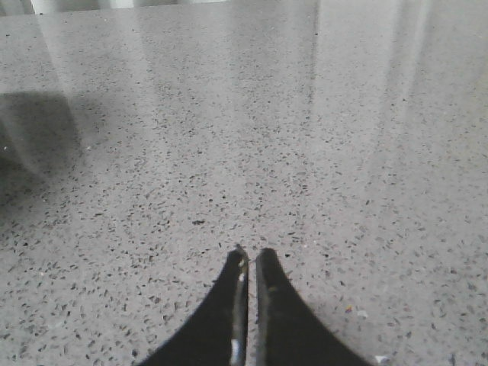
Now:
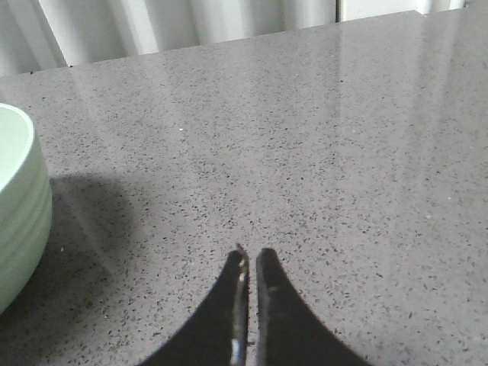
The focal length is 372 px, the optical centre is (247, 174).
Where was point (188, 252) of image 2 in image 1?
[143, 152]
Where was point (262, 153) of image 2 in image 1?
[231, 82]
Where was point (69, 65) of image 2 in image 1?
[38, 12]
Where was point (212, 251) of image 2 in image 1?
[169, 152]
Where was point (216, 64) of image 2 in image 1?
[193, 18]
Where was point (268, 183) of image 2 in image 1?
[234, 104]
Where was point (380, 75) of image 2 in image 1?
[355, 31]
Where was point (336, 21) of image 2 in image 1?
out of view
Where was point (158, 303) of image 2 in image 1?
[105, 190]
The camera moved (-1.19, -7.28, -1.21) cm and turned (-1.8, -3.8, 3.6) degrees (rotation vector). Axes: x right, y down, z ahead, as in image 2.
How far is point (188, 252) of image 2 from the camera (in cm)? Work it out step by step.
In image 1: (143, 152)
Lens distortion: small
Without the rotation = (143, 152) rotated by (1.8, 3.8, -3.6) degrees = (167, 146)
Shift in y = 146 − 252 = -106 px
Pixels from centre = 146 − 174 = -28 px
Depth = (focal length × move down − pixels from centre × move ahead) ÷ shift = (372 × (-7.28) − (-28) × (-1.21)) ÷ (-106) = (-2708.16 − 33.88) ÷ (-106) = -2742.04 ÷ (-106) = 25.9 cm
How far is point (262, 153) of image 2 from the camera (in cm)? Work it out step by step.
In image 1: (231, 82)
Lens distortion: small
Without the rotation = (231, 82) rotated by (1.8, 3.8, -3.6) degrees = (249, 70)
Shift in y = 70 − 153 = -83 px
Pixels from centre = 70 − 174 = -104 px
Depth = (focal length × move down − pixels from centre × move ahead) ÷ shift = (372 × (-7.28) − (-104) × (-1.21)) ÷ (-83) = (-2708.16 − 125.84) ÷ (-83) = -2834 ÷ (-83) = 34.1 cm
